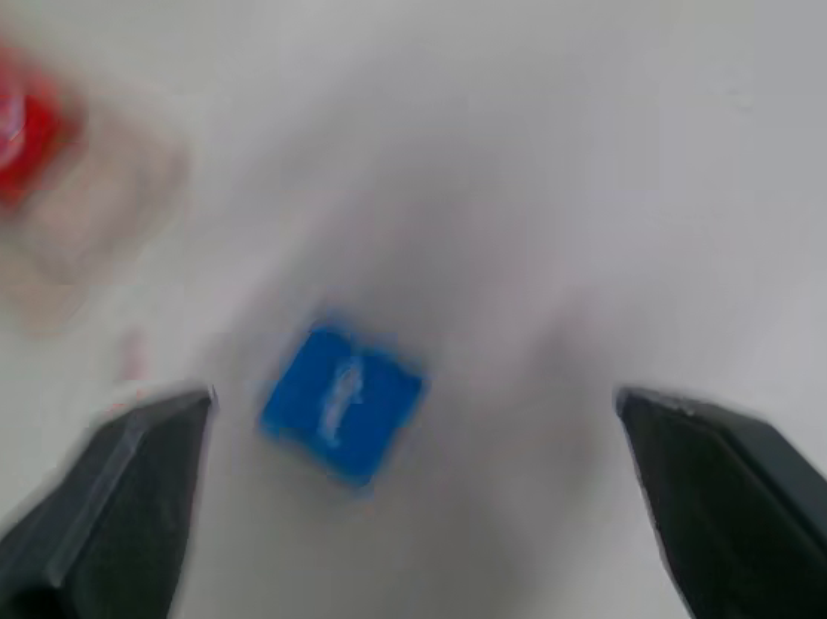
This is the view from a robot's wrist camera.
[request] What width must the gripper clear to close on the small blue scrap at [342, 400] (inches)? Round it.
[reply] About 1 inch.
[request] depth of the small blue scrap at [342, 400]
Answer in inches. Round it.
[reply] About 5 inches.
